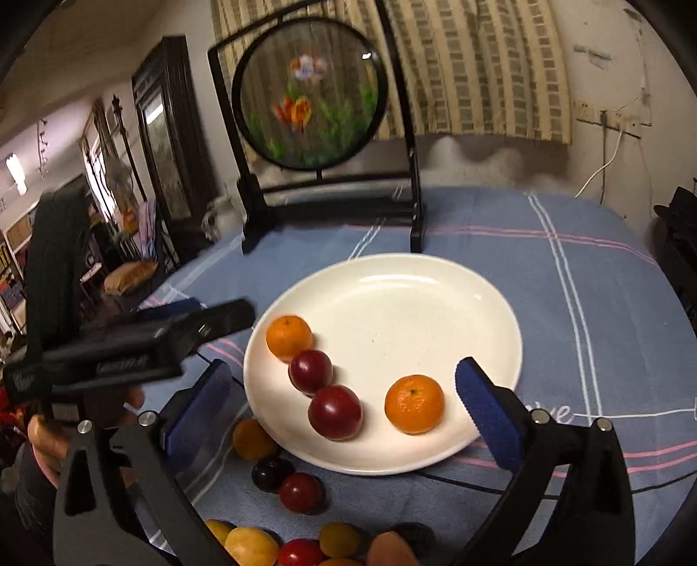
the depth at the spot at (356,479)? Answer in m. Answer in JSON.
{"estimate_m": 0.158}
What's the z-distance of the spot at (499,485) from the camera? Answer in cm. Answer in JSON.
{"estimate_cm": 12.2}
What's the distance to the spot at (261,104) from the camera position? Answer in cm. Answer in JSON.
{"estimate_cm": 39.4}
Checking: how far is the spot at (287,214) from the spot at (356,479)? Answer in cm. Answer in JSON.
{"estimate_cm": 48.3}
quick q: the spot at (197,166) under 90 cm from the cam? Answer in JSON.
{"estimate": false}
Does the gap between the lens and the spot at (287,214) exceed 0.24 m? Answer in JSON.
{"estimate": true}
